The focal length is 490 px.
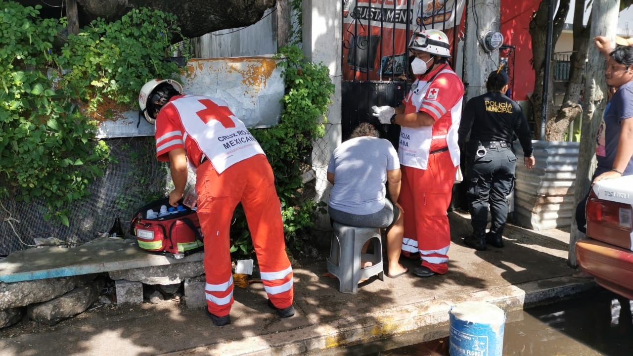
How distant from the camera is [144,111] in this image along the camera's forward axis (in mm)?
3986

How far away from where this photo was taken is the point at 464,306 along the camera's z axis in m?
3.40

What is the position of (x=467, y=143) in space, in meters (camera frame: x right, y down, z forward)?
(1.80, -0.41, 5.88)

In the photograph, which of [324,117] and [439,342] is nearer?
[439,342]

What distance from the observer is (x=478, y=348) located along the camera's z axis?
10.6 feet

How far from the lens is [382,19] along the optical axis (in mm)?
5492

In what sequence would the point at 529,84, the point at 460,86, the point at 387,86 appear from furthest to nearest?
1. the point at 529,84
2. the point at 387,86
3. the point at 460,86

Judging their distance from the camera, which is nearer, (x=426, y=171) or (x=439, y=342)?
(x=439, y=342)

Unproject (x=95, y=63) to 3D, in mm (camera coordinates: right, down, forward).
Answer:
(-1794, -934, 3996)

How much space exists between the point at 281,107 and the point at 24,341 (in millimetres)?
2935

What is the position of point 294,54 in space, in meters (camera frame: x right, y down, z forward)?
(-0.22, -1.22, 4.86)

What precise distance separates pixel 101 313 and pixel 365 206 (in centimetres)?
235

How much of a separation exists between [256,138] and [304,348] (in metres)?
2.03

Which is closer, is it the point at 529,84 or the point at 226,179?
the point at 226,179

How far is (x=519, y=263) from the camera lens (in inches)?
197

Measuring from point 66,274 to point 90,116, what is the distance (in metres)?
1.33

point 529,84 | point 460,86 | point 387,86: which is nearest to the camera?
point 460,86

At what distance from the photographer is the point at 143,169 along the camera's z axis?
4.53 meters

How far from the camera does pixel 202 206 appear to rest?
3600 millimetres

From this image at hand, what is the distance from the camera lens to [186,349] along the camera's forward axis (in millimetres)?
3432

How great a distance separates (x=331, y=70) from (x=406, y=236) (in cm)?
190

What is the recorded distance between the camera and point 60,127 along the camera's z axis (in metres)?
3.88

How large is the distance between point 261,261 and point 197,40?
25.1 feet
